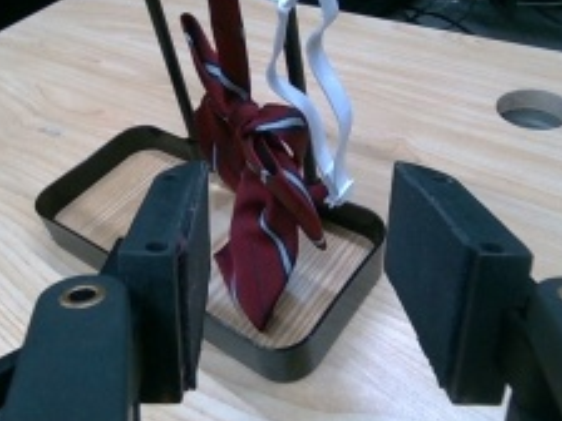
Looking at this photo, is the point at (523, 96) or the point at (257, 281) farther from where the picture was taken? The point at (523, 96).
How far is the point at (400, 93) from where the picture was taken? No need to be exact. 42 cm.
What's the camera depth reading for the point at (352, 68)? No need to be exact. 45 cm.
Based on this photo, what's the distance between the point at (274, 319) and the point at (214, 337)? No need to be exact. 3 cm.
